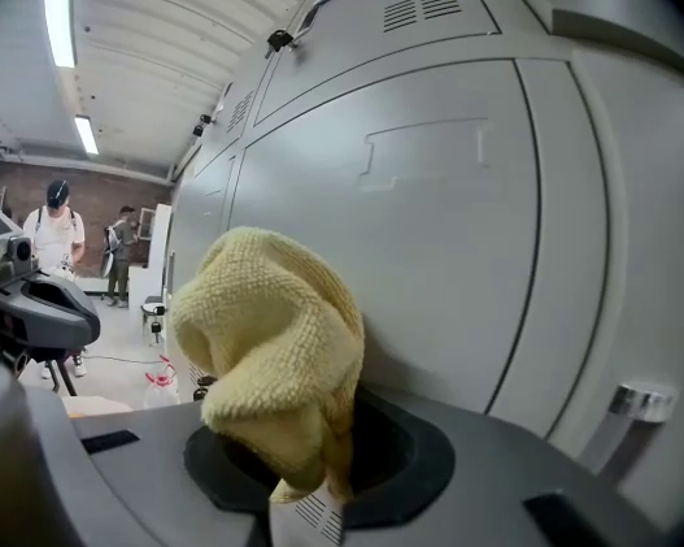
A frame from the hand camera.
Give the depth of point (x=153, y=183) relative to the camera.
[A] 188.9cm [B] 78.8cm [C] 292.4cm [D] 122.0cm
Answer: C
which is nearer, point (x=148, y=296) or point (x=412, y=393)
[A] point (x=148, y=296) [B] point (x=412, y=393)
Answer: B
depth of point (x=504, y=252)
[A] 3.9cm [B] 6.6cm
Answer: B
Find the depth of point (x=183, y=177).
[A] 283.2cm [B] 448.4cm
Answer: A
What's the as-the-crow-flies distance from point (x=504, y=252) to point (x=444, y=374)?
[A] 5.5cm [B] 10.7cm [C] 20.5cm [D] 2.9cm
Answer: A
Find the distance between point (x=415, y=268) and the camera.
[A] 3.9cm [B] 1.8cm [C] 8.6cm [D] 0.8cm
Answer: C
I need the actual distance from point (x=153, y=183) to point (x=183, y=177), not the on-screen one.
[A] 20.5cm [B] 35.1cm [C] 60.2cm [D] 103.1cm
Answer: D
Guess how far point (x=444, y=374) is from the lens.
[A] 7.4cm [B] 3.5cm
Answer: A
